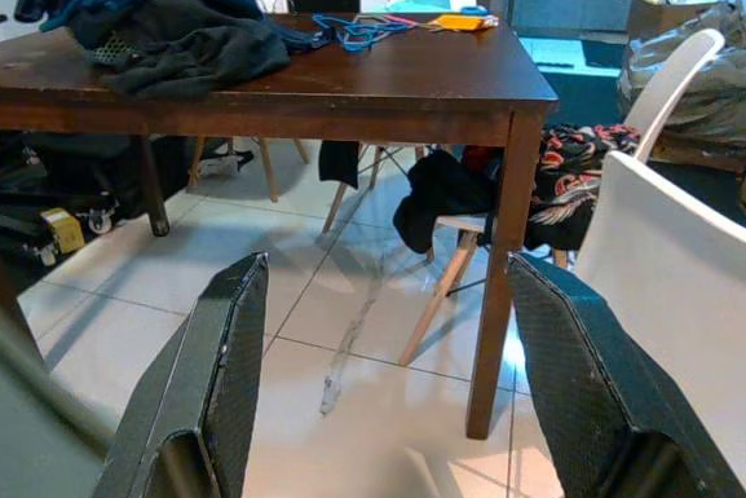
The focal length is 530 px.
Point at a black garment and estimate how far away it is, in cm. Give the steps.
Location: (444, 189)
Opposite edges: (394, 224), (470, 175)
Apparent size = sqrt((470 - 394)**2 + (224 - 175)**2) = 90 px
Physical size ~ 17.3 cm
Distance = focal length * physical size / apparent size = 530 * 17.3 / 90 = 101.9 cm
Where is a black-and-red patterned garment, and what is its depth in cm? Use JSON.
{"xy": [573, 150], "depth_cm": 88.5}
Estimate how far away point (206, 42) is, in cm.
74.1
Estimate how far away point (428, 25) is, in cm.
109.5
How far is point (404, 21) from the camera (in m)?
1.160
